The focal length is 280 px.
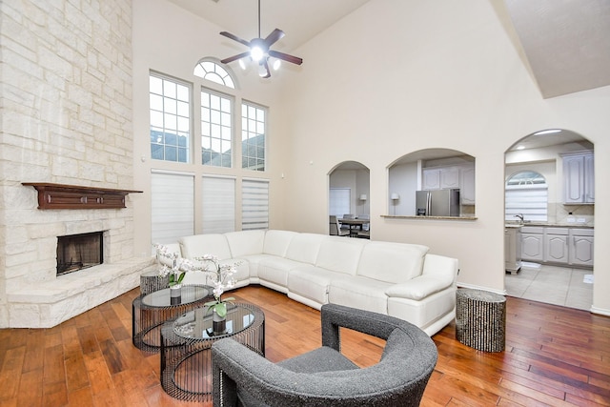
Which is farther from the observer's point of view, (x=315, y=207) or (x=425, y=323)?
(x=315, y=207)

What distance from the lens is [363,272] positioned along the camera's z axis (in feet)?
11.6

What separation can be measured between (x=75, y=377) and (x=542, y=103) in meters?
5.65

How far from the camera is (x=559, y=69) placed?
303 centimetres

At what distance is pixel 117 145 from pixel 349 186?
292 inches

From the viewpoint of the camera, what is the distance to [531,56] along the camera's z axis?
9.59 feet

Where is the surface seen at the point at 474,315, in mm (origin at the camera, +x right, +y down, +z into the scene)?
(1538, 1023, 2547)

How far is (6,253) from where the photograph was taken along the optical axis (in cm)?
296

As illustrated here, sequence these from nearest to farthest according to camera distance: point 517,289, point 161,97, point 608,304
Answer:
point 608,304 < point 517,289 < point 161,97

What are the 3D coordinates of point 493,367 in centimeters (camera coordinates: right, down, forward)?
(151, 132, 225)

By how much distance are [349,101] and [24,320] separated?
5894mm

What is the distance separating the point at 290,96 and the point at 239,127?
1680mm

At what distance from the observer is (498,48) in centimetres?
392

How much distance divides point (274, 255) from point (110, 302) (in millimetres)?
2381

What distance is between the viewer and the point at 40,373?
2152 millimetres

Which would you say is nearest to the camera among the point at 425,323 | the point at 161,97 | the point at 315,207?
the point at 425,323

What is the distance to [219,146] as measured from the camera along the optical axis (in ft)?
20.6

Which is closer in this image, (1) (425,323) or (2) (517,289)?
(1) (425,323)

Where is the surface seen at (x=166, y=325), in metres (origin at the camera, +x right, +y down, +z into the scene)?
(-1.11, 0.98, 2.24)

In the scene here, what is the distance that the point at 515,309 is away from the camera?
349 centimetres

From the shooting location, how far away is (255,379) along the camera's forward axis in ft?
2.88

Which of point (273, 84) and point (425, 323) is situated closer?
point (425, 323)

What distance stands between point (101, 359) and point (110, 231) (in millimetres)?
2555
